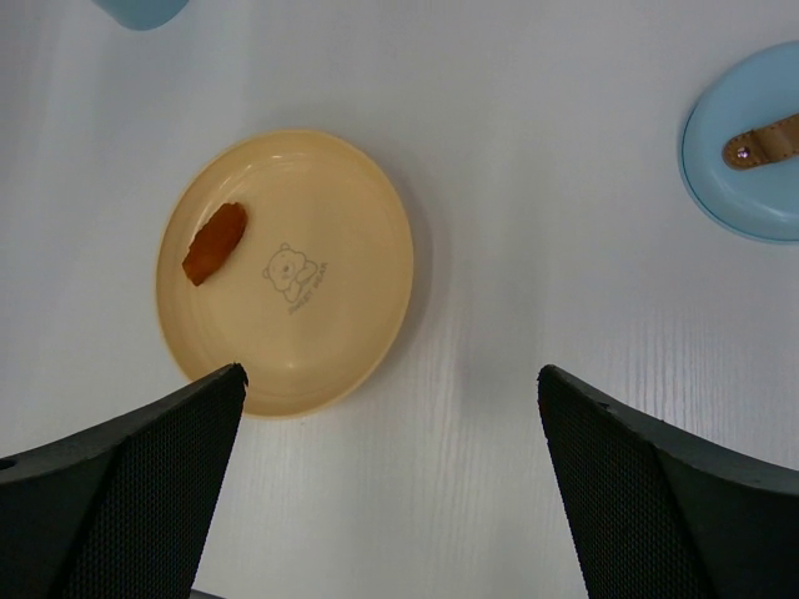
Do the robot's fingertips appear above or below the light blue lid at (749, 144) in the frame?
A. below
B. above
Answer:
A. below
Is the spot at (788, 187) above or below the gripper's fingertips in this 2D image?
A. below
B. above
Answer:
B. above
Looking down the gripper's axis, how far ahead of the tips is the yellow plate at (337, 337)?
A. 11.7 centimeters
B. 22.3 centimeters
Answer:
A. 11.7 centimeters
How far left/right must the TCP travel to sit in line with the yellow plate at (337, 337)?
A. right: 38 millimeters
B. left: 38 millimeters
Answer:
B. left: 38 millimeters
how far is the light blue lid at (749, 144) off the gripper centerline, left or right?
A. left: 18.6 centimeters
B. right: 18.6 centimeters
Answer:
B. right: 18.6 centimeters
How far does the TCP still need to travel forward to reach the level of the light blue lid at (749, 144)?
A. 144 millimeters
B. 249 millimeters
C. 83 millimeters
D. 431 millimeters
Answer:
A. 144 millimeters
